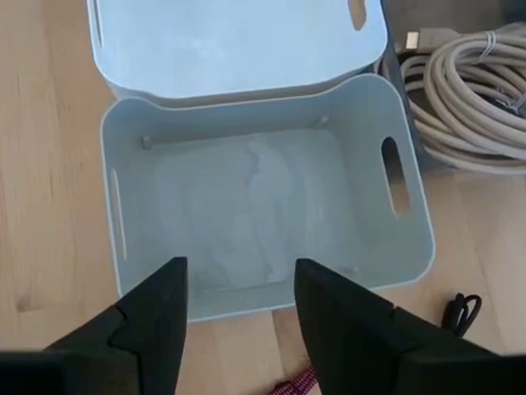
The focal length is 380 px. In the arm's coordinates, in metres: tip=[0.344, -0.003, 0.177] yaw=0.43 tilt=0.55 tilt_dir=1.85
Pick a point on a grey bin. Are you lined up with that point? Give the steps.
Grey bin: at (258, 199)
Where the gripper would land: (199, 279)
Error right in the picture ~ 0.047 m
Error up in the picture ~ 0.063 m
Picture right, in the arm's axes = (cos(yaw), sin(yaw)) = (cos(0.43), sin(0.43)) = (0.909, 0.417)
Picture up, in the arm's axes = (-sin(yaw), cos(yaw)) = (-0.417, 0.909)
Move = error right * picture right + error up * picture up = 0.047 * (0.909, 0.417) + 0.063 * (-0.417, 0.909) = (0.016, 0.077) m
New position = tip + move = (0.344, -0.003) + (0.016, 0.077) = (0.360, 0.074) m
Distance to move = sqrt(0.016**2 + 0.077**2) = 0.079 m
Lined up (within 0.02 m)? 0.079 >= 0.02, so no
